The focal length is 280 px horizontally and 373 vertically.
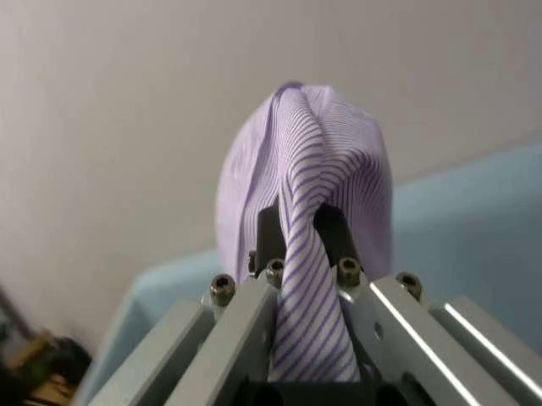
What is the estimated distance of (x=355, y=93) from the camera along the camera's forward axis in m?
0.53

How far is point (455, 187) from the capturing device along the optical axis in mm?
505

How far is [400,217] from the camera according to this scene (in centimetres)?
56.0
